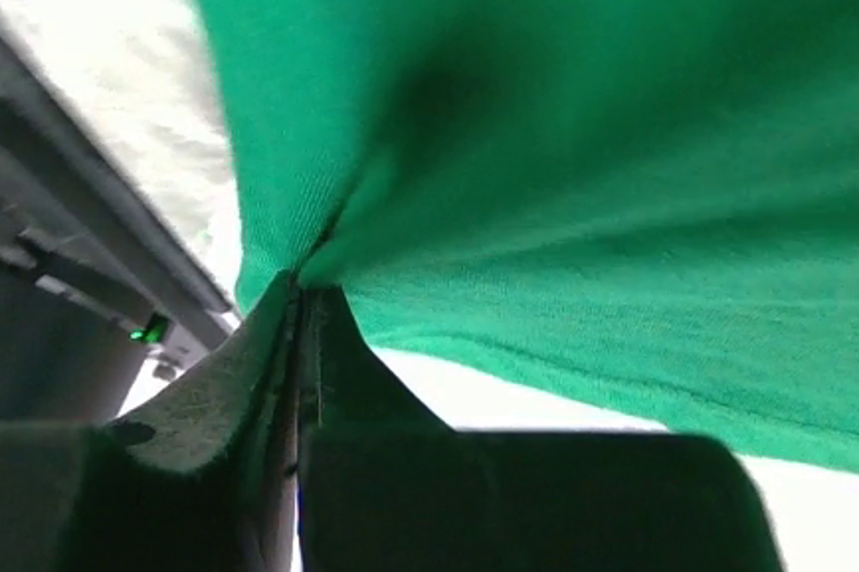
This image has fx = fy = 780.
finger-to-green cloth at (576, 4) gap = 8.4cm
